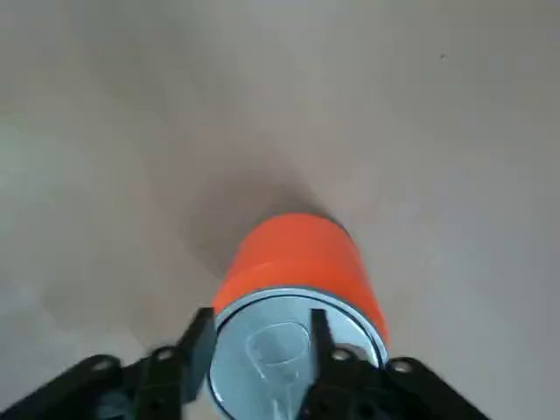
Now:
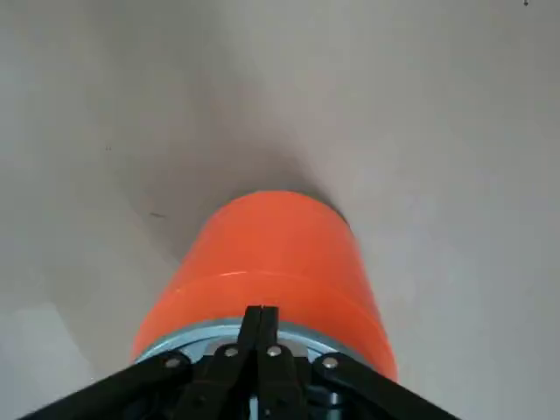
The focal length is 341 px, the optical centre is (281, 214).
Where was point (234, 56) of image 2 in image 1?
[245, 120]
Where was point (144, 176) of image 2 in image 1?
[187, 215]
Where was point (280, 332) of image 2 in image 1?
[294, 288]
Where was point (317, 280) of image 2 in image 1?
[317, 263]
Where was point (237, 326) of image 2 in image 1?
[272, 290]
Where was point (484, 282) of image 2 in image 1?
[464, 265]
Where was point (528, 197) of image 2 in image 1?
[483, 193]
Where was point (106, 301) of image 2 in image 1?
[165, 318]
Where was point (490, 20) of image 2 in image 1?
[424, 71]
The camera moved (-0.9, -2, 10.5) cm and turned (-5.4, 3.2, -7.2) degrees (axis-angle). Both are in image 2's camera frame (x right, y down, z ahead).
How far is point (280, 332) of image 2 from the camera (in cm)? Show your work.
Same point in image 1: (294, 288)
Lens distortion: small
Without the rotation = (294, 288) rotated by (5.4, -3.2, 7.2) degrees = (268, 255)
Parallax in y = 255 − 332 = -77 px
Pixels from centre = 255 − 214 = 41 px
Depth = (focal length × move down − pixels from centre × move ahead) / parallax = (341 × (-2) − 41 × 10.5) / (-77) = (-682 − 430.5) / (-77) = -1112.5 / (-77) = 14.4 cm
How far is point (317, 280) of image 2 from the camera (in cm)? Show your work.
Same point in image 1: (317, 263)
Lens distortion: small
Without the rotation = (317, 263) rotated by (5.4, -3.2, 7.2) degrees = (293, 233)
Parallax in y = 233 − 280 = -47 px
Pixels from centre = 233 − 214 = 19 px
Depth = (focal length × move down − pixels from centre × move ahead) / parallax = (341 × (-2) − 19 × 10.5) / (-47) = (-682 − 199.5) / (-47) = -881.5 / (-47) = 18.8 cm
